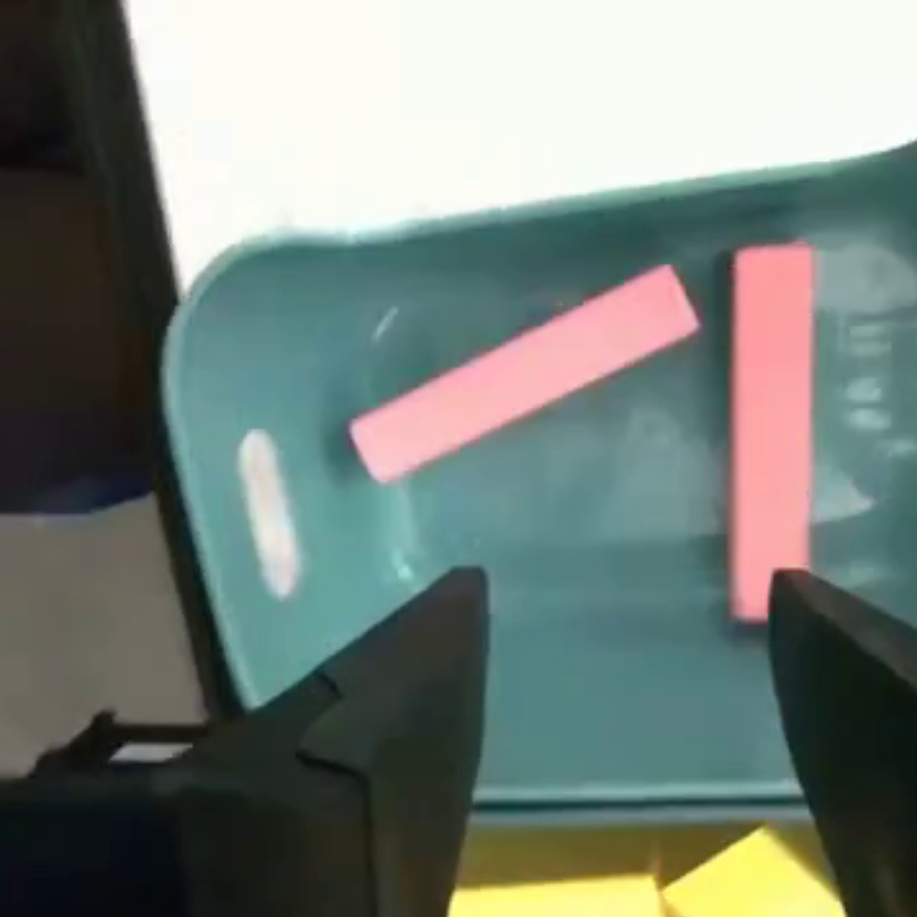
[request] What's the approach distance from the fingertips to the teal tray at (669, 206)?
a: 15 cm b: 7 cm
[reply] b: 7 cm
[request] How much should the claw move across and up or down to aim at the teal tray at (669, 206)?
a: right 1 cm, up 4 cm b: right 1 cm, down 4 cm
[reply] a: right 1 cm, up 4 cm
